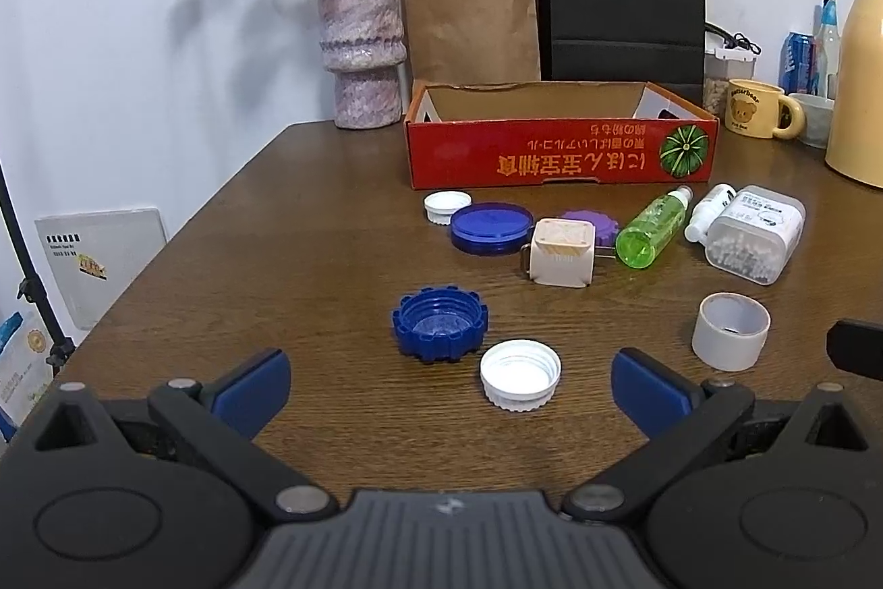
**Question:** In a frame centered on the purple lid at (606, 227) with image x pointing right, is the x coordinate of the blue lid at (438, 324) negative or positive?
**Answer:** negative

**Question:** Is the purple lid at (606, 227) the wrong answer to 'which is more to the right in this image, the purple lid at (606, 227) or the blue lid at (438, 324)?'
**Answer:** no

